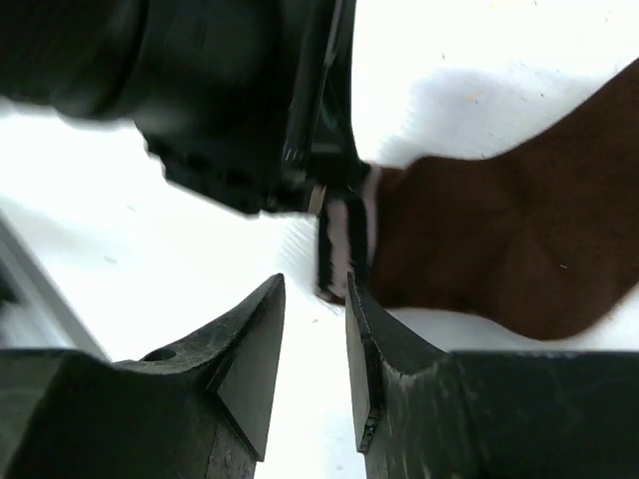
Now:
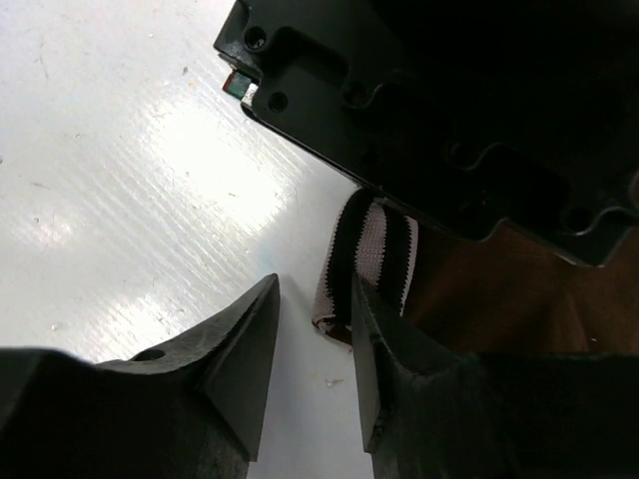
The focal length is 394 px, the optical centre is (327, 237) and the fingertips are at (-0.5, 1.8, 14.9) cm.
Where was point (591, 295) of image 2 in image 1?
[553, 227]
